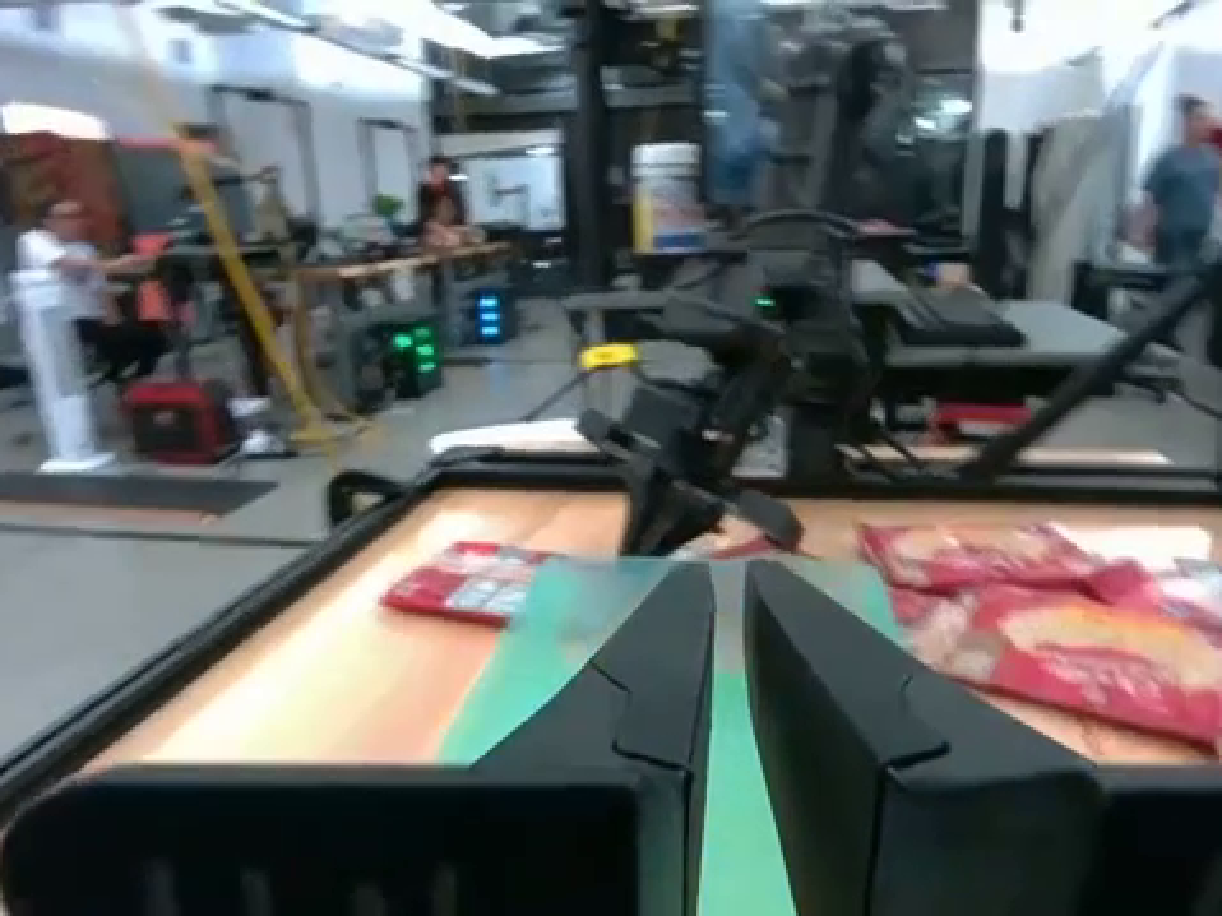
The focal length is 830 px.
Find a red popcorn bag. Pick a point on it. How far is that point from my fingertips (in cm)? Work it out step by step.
Where the fingertips would meet: pixel (731, 612), depth: about 11.0 cm
Red popcorn bag: pixel (940, 560), depth: about 58.9 cm
Ahead = object depth - fingertip depth = 58.9 - 11.0 = 47.9 cm
Right of the fingertips: about 19.4 cm
Down from the fingertips: about 4.7 cm
Distance = sqrt(ahead^2 + right^2 + down^2) = sqrt(47.9^2 + 19.4^2 + 4.7^2) = 51.9 cm
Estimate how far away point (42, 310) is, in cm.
381.6
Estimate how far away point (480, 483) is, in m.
0.809
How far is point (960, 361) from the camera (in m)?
1.065
